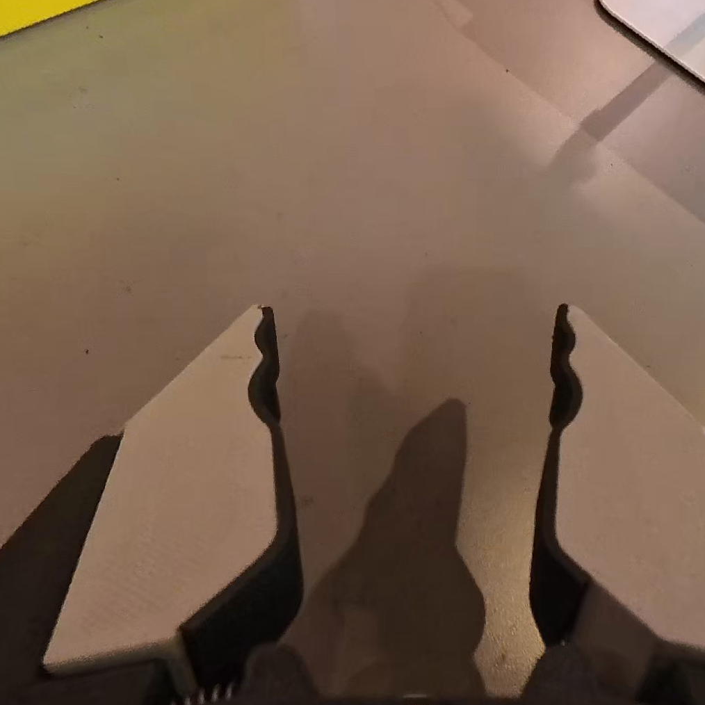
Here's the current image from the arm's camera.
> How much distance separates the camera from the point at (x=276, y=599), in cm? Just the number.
7.3
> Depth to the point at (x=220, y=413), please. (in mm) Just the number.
98
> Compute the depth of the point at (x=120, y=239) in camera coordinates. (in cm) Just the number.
21.8
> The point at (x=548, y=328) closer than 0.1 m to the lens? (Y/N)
N
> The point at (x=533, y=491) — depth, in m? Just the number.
0.171
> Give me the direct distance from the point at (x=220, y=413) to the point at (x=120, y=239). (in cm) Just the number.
14.4
